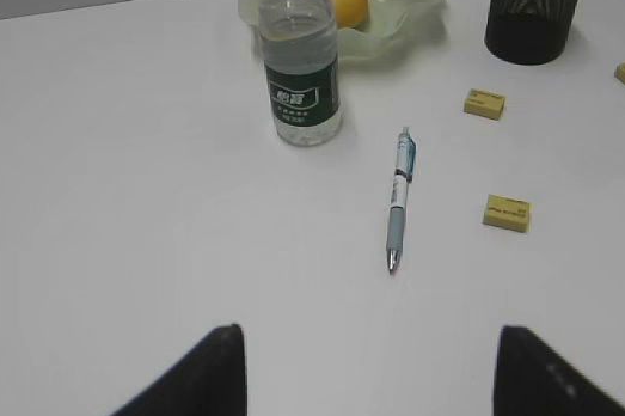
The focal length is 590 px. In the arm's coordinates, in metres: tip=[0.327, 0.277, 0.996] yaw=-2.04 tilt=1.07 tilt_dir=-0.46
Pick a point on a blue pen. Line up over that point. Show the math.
Blue pen: at (398, 200)
Where the gripper would land: below the image
Error right in the image ≈ 0.025 m
Error up in the image ≈ 0.248 m
Image right, in the arm's axes = (cos(yaw), sin(yaw)) = (cos(-2.04), sin(-2.04)) = (-0.452, -0.892)
Image up, in the arm's axes = (-sin(yaw), cos(yaw)) = (0.892, -0.452)
Move = error right × image right + error up × image up = 0.025 × (-0.452, -0.892) + 0.248 × (0.892, -0.452) = (0.210, -0.134) m
Goal = tip + move = (0.327, 0.277) + (0.210, -0.134) = (0.537, 0.143) m
Length of the move = √(0.210² + (-0.134)²) = 0.249 m
Lined up already (within 0.02 m)? 0.249 ≥ 0.02, so no
